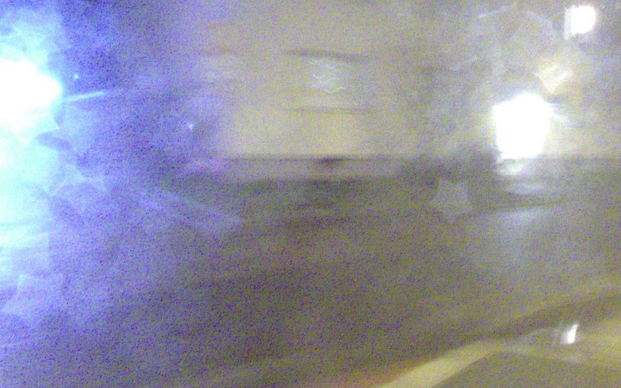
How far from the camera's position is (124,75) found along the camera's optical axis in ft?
73.9

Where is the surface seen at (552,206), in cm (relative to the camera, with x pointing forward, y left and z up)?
(1155, -502, -27)

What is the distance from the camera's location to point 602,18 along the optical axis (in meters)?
19.5

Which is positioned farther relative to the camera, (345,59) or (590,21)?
(590,21)

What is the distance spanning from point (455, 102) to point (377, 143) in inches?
124

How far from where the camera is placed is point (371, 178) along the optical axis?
14792 mm

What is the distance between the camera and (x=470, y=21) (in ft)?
53.8

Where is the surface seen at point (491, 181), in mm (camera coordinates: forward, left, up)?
(13903, -4475, 277)

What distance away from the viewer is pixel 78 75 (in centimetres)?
2383

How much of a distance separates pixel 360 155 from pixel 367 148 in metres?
0.26

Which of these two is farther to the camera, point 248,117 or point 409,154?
point 409,154

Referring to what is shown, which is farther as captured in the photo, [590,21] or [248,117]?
[590,21]

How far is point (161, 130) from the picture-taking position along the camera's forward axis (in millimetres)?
18171

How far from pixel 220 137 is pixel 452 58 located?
7.12 m

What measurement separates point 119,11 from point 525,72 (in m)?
15.7

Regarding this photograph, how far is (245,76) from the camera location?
13.3 m

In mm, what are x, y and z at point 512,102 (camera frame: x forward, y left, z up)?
(17787, -6489, 2813)

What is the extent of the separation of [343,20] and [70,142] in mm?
11005

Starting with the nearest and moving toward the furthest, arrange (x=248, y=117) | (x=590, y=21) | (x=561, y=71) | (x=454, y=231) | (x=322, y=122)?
(x=454, y=231)
(x=248, y=117)
(x=322, y=122)
(x=561, y=71)
(x=590, y=21)

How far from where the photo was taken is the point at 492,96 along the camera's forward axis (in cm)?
1714

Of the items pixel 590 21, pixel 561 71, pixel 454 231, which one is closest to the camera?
pixel 454 231

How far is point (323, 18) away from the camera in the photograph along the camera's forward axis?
1405 centimetres

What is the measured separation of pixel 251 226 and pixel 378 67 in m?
8.16
